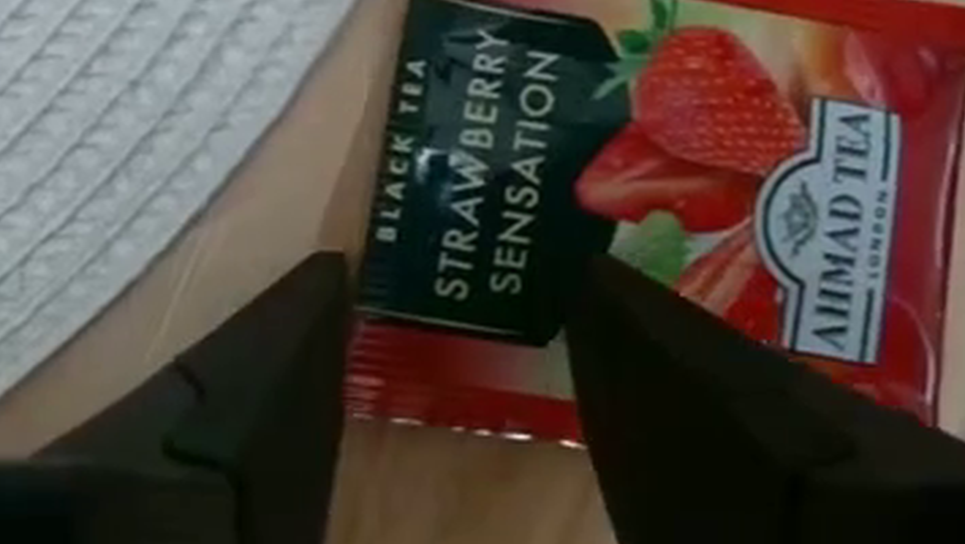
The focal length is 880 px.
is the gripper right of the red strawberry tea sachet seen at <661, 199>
no
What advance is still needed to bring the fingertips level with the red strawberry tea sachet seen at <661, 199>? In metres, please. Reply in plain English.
The forward offset of the red strawberry tea sachet seen at <661, 199> from the gripper's fingertips along the tool axis is 0.005 m.
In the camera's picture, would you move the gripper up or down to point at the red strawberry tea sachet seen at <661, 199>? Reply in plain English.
In the camera picture, the jaws need to travel toward the red strawberry tea sachet seen at <661, 199> by going up.
